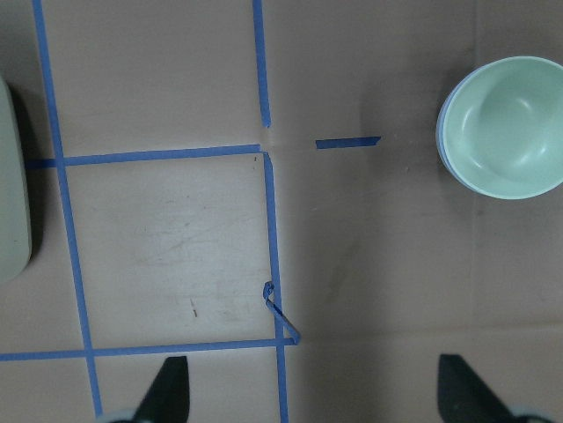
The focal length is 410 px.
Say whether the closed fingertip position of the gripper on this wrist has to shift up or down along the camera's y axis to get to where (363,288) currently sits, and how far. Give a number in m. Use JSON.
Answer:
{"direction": "down", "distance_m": 0.033}

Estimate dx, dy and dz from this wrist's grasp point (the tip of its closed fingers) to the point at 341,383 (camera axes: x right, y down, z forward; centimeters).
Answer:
(6.0, 15.6, 35.1)

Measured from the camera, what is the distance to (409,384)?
20.12 inches

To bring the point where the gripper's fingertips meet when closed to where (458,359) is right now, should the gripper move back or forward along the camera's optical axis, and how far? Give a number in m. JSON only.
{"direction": "back", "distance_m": 0.021}

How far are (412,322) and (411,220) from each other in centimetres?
12.6

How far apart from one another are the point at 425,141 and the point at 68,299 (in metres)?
0.461

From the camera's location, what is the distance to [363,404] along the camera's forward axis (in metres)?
0.516

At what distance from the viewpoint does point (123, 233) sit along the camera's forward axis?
478mm

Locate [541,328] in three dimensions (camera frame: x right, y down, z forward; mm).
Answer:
(315, 141, 498)

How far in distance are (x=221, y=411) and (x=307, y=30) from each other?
0.467 m

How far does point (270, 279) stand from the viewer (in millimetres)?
488

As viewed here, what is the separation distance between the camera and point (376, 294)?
0.491 m

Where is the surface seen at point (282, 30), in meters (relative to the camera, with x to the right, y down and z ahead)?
(-0.001, -0.197, 0.441)

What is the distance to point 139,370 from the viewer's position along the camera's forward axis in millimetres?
508

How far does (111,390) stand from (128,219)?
0.728ft

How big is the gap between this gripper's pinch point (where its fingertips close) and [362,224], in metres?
0.329

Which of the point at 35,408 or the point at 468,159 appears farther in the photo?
the point at 35,408

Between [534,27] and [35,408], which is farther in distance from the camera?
[35,408]

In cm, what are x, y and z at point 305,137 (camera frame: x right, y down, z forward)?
(2.5, -8.6, 46.0)

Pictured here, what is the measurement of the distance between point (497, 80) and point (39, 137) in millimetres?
503

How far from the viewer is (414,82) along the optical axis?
451mm

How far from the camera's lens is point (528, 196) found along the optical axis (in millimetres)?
407

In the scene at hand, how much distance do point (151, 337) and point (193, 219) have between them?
0.157m

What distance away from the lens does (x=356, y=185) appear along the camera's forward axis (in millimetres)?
469
